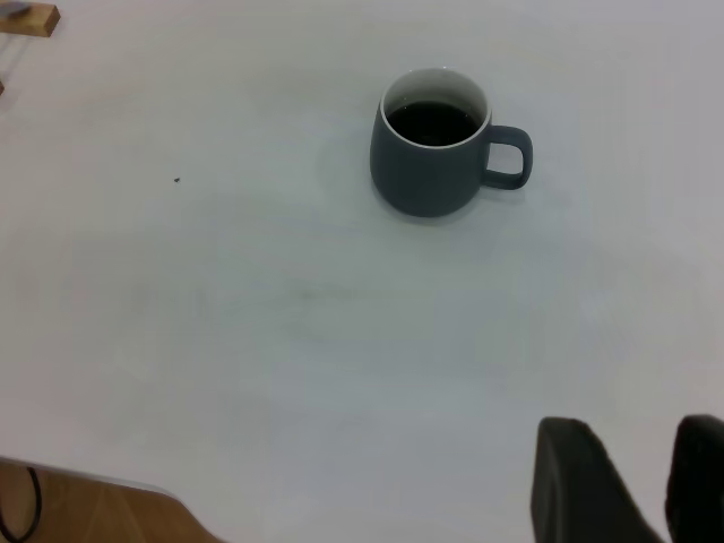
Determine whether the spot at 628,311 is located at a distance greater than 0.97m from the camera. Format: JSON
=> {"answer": false}
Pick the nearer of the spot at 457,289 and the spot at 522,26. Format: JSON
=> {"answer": "spot at 457,289"}
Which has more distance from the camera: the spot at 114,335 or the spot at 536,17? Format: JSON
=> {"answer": "spot at 536,17"}
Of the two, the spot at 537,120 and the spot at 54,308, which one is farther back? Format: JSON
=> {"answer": "spot at 537,120"}
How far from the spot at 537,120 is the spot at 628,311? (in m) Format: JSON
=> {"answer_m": 0.198}
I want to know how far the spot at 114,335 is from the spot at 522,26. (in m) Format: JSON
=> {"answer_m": 0.482}
